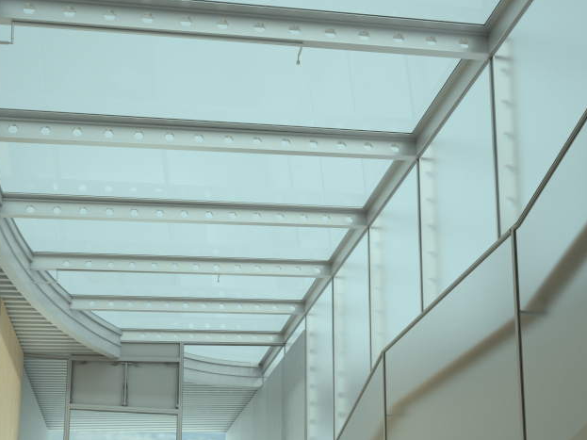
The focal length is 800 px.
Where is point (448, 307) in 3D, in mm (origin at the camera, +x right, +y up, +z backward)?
(715, -393, -3754)

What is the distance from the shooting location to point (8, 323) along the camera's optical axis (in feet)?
39.9

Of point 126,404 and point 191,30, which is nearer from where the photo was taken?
point 191,30

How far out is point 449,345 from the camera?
368 centimetres

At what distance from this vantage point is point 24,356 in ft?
46.1

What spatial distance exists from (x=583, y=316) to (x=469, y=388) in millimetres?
856

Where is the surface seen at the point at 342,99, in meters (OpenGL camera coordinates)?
(0.47, 1.11, -8.56)

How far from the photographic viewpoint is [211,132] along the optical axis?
8.82 meters

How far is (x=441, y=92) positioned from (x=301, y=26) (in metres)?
1.82

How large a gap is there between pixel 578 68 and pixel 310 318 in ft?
25.6

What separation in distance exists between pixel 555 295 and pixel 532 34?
15.0ft

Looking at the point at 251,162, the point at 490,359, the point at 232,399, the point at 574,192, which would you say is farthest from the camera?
the point at 232,399

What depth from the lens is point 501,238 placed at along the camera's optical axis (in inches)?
131

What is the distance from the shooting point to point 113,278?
40.6 feet

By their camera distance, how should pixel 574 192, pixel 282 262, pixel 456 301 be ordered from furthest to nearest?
pixel 282 262
pixel 456 301
pixel 574 192

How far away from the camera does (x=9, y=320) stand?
12.3m

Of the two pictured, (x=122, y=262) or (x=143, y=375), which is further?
(x=143, y=375)

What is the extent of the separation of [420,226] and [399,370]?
15.4 ft

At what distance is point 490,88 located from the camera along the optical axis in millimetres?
7625

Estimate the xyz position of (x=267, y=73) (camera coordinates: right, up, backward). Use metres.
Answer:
(-0.25, 1.26, -8.10)

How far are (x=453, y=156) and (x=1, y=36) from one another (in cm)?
415

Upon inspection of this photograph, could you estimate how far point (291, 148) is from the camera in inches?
352

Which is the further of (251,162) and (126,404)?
(126,404)
